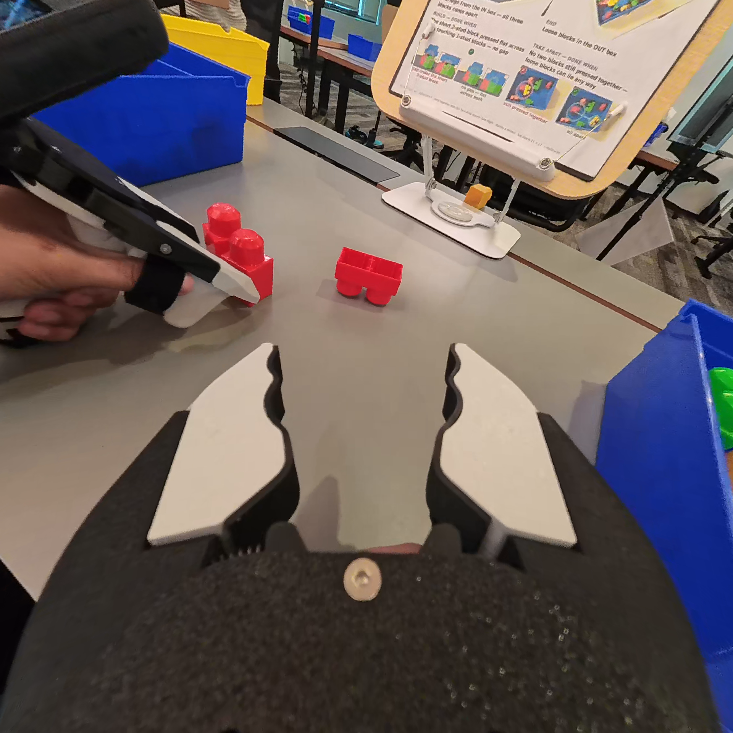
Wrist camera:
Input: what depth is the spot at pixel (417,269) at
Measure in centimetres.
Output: 39.3 centimetres
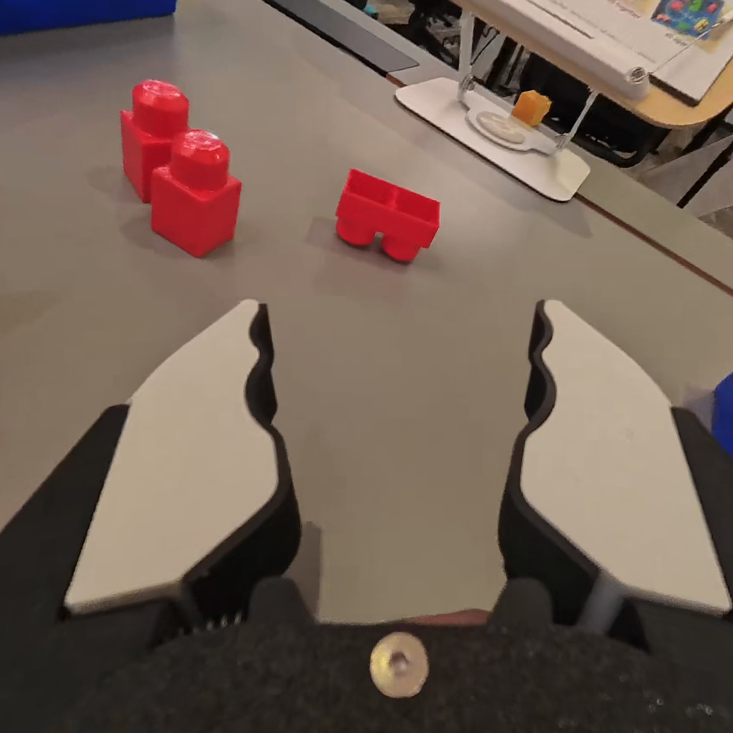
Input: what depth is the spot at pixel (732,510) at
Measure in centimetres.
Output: 6.7 centimetres
